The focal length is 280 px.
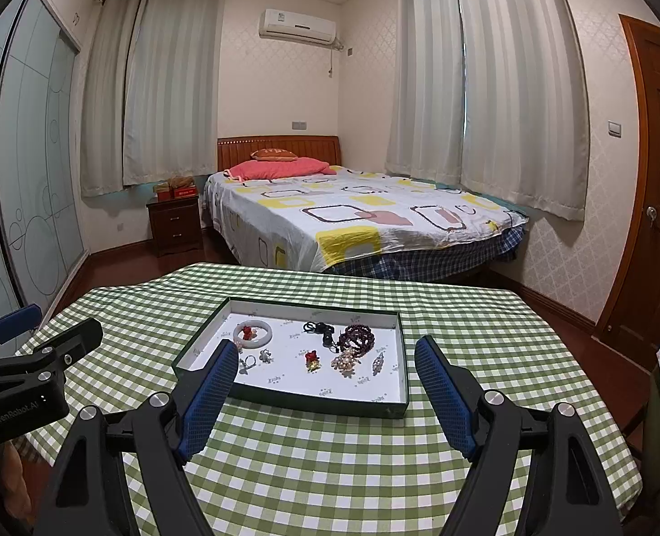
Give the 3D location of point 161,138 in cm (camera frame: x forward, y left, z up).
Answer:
(194.7, 150.5, 116.3)

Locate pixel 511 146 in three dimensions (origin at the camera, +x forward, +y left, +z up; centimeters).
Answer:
(131.8, -112.3, 75.1)

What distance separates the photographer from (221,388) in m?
0.095

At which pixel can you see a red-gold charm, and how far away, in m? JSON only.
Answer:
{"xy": [312, 361], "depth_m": 0.417}

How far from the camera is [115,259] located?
203.3 centimetres

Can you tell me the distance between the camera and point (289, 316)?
1.705 ft

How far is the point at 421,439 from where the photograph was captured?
28.3 centimetres

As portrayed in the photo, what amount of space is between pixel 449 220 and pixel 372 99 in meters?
1.919

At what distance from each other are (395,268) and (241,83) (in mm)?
2550

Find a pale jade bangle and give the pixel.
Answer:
(253,331)

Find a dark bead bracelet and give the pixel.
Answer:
[359, 336]

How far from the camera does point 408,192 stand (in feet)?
5.357

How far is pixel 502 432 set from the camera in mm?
59

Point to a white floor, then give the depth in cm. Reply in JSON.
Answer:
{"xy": [300, 380], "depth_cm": 38.1}

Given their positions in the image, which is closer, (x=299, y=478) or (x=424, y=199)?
(x=299, y=478)

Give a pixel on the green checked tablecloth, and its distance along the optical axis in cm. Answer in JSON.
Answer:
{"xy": [323, 465], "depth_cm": 25.5}

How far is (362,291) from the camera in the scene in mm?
661

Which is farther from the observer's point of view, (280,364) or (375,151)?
(375,151)

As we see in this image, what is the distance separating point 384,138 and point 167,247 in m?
2.228

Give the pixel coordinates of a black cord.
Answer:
(321, 329)

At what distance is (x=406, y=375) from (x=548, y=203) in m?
1.599

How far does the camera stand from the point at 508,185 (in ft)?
4.646
